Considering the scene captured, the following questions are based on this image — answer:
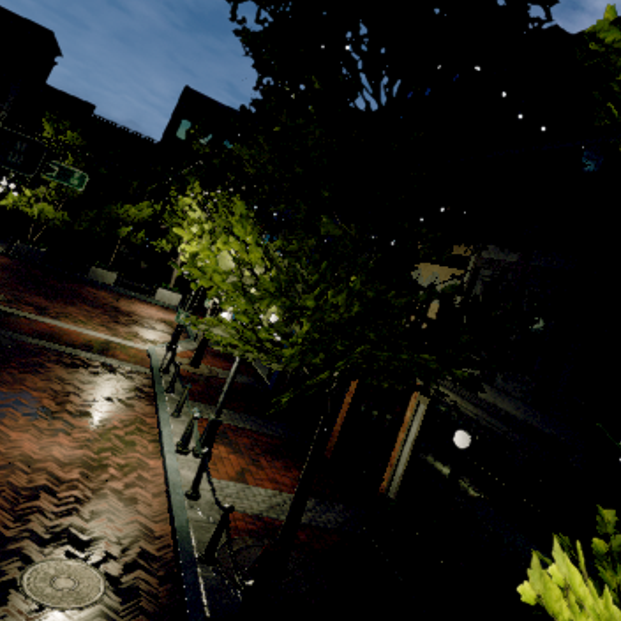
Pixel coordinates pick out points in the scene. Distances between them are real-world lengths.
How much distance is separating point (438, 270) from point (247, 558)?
26.3 ft

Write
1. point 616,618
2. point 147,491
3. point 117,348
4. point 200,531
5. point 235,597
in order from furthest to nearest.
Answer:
1. point 117,348
2. point 147,491
3. point 200,531
4. point 235,597
5. point 616,618

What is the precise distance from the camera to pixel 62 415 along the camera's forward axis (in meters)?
13.5

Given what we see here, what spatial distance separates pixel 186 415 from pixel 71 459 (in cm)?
434

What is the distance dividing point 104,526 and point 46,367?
25.0 ft

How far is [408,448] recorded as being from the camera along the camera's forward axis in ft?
42.3

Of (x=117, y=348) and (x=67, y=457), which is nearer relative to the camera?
(x=67, y=457)

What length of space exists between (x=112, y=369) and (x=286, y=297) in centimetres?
1171

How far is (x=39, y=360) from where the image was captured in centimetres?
1656

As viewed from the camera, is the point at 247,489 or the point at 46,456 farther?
the point at 247,489

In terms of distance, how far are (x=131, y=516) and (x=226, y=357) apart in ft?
48.9

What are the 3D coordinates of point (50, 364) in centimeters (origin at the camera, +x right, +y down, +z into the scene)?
(-673, 122, 1658)

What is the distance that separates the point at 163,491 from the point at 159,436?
2620mm

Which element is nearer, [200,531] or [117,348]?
[200,531]

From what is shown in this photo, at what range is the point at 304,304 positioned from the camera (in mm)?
7601

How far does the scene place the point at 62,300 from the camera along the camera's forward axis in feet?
83.0

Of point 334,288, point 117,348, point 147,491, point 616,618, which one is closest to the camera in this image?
point 616,618

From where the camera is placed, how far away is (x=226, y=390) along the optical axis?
43.5 ft

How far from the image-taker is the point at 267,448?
15.5m

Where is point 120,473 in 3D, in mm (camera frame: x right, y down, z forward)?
(-3376, 2866, 11695)

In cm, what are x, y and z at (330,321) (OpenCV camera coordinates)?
(30, 10, 740)

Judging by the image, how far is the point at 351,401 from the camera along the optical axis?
16205mm

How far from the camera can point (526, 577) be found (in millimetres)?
9075
